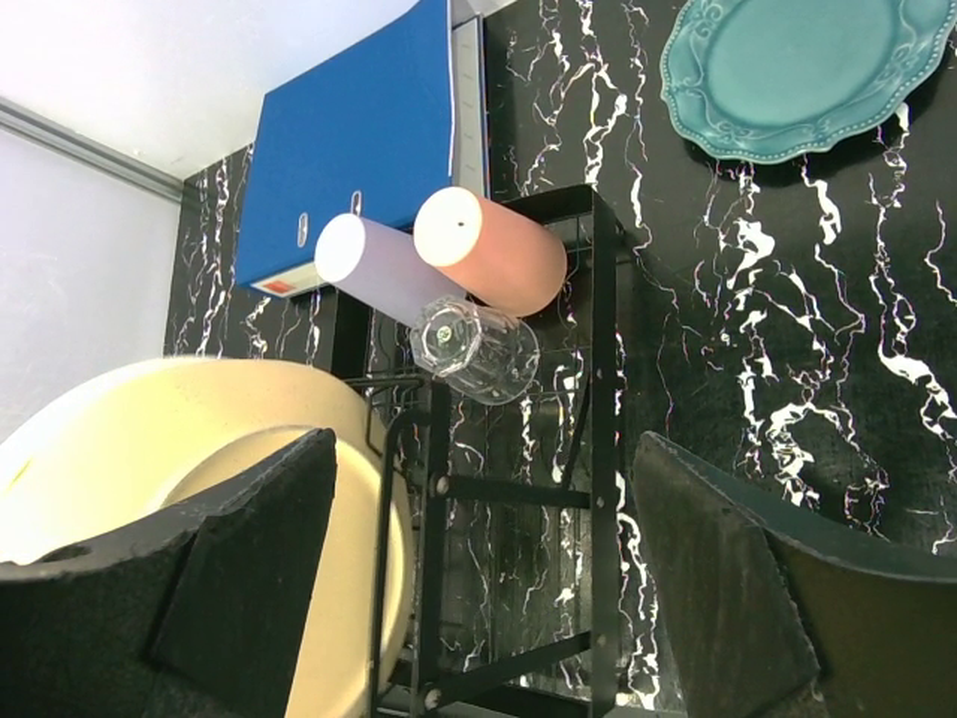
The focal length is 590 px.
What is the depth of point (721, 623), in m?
0.091
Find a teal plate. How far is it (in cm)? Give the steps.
Position in the image: (769, 81)
Endpoints: (663, 81), (921, 81)
Apparent size = 921 - 663 = 258 px
Real size: about 18.6 cm
Depth = focal length * real size / apparent size = 590 * 18.6 / 258 = 42.5 cm
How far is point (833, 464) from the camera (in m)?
0.401
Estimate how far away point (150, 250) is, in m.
0.931
